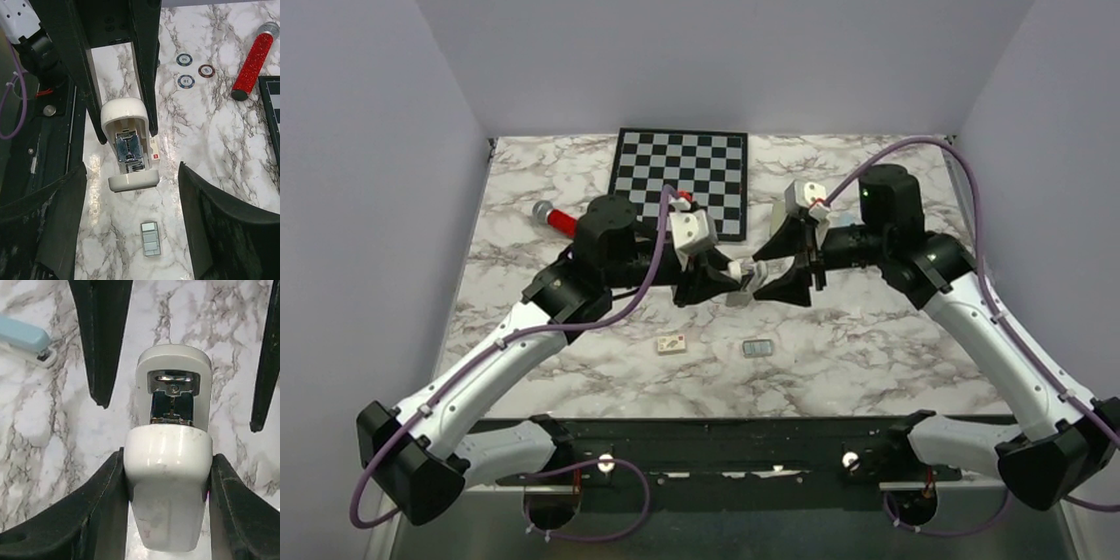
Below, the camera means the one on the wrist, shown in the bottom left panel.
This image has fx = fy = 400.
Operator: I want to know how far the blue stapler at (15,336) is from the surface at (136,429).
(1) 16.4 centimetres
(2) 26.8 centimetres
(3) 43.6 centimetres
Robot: (3)
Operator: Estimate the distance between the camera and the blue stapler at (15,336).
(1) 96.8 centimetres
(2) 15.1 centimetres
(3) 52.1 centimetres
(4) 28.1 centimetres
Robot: (3)
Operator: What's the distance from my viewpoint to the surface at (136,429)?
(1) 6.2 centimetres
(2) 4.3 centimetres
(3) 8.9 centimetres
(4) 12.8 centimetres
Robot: (4)
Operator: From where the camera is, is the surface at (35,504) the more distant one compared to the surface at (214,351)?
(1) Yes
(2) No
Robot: (2)
